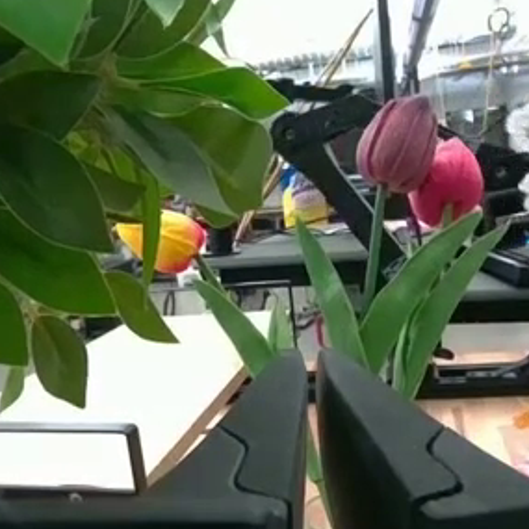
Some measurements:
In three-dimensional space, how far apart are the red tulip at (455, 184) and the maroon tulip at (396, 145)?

roughly 3.8 centimeters

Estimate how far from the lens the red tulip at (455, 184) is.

roughly 29.8 centimeters

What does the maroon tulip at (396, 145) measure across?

roughly 3.4 centimeters

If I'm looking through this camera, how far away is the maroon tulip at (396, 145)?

roughly 28.7 centimeters

